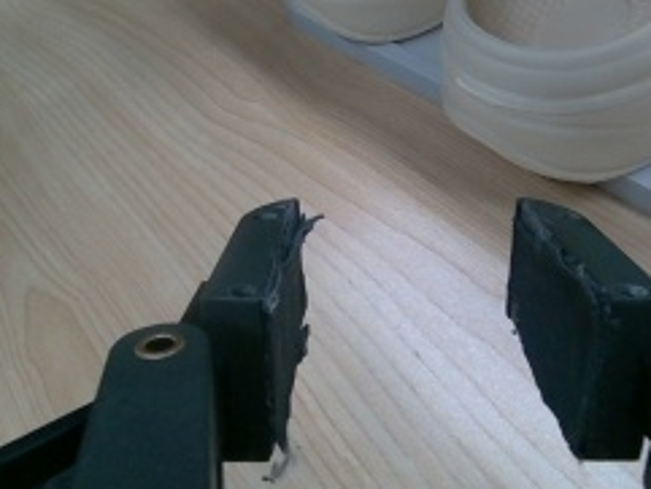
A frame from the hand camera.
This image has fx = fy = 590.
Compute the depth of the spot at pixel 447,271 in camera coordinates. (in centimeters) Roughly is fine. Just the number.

21

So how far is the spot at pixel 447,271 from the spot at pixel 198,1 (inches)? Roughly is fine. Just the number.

9

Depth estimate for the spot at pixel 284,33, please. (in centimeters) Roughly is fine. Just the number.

31

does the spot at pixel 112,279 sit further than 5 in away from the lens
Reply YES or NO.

YES

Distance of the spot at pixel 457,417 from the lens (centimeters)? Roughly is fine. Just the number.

18

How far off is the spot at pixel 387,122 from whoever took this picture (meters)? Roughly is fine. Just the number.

0.25

